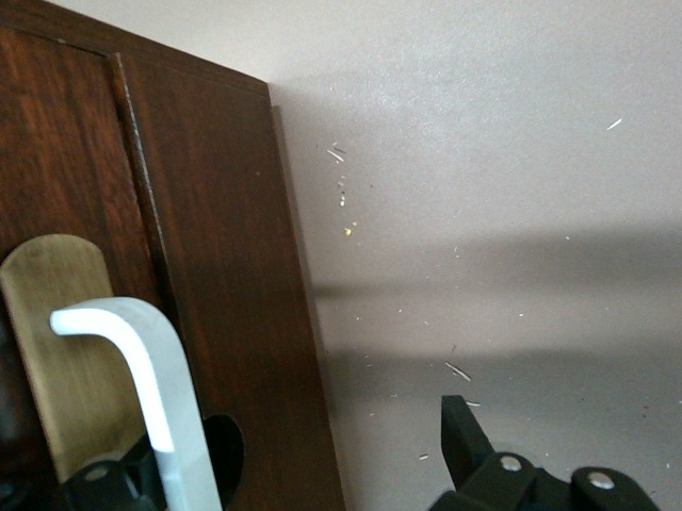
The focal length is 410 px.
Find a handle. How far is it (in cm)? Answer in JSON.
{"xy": [149, 363], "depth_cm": 10.9}
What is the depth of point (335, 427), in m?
0.277
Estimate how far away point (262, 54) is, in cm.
24.0
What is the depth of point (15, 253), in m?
0.109
